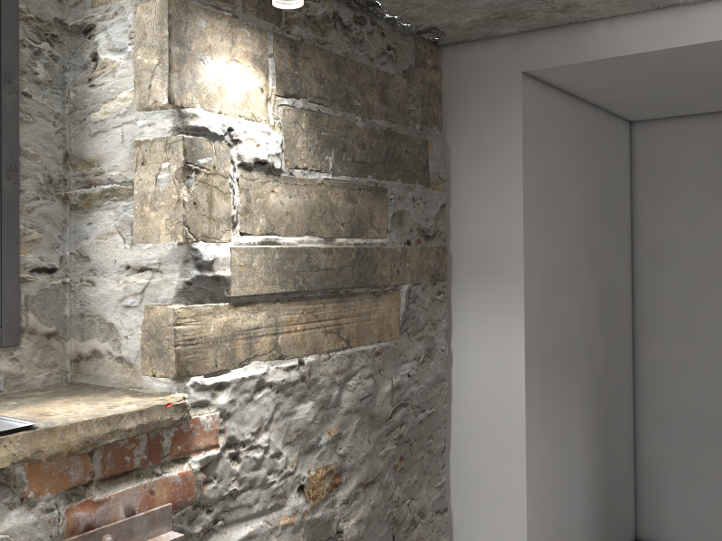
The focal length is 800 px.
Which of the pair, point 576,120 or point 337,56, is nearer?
point 337,56

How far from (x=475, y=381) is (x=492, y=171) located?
0.75 m

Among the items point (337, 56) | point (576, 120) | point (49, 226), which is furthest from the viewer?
point (576, 120)

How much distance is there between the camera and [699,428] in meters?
3.80

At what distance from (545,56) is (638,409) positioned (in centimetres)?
197

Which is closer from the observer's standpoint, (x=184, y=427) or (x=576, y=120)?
(x=184, y=427)

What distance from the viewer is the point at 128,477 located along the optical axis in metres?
1.70

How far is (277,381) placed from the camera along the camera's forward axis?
2.10 meters

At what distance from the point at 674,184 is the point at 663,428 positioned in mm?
1149

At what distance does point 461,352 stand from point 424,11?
1199 mm

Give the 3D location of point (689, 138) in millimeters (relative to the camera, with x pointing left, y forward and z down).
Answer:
(-1523, 3779, -616)

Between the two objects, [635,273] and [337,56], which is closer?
[337,56]

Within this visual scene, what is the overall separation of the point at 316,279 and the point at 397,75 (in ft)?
2.66

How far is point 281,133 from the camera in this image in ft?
6.96

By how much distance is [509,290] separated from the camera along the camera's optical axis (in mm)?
2830

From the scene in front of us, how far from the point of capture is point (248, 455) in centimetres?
201

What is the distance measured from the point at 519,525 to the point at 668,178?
1881 mm

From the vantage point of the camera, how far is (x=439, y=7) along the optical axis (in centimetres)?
247

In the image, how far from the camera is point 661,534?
3906mm

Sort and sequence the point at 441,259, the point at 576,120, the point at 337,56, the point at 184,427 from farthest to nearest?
the point at 576,120 > the point at 441,259 > the point at 337,56 > the point at 184,427

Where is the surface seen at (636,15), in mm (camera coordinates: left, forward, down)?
(-875, 2569, -811)

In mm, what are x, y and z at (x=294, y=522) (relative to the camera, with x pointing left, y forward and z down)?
(178, 2156, 668)

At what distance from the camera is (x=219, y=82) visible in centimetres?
192
